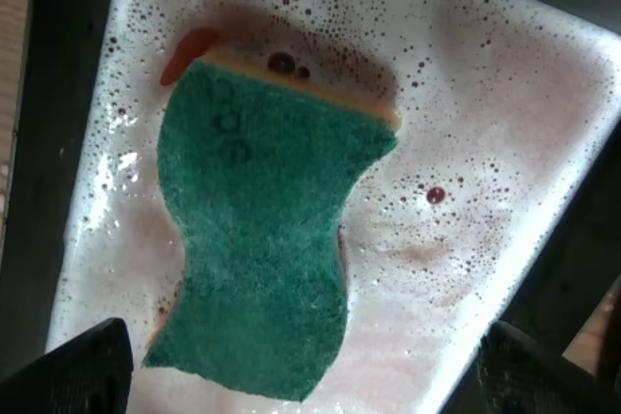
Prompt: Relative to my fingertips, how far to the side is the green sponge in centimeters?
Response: left 1.3

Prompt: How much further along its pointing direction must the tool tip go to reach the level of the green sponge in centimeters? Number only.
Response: 5.3

